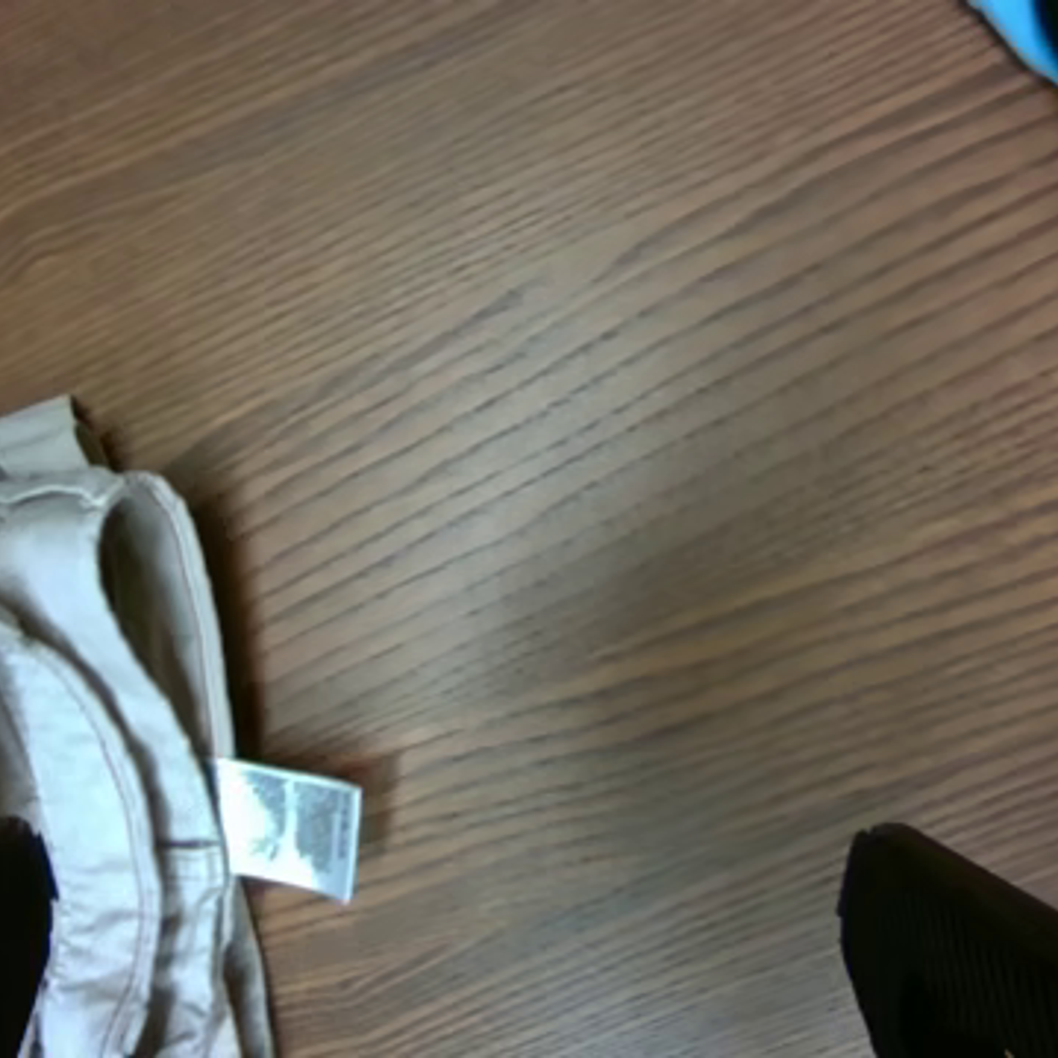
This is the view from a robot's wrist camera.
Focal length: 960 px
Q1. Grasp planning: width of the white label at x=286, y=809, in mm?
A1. 47

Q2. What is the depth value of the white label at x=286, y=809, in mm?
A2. 321

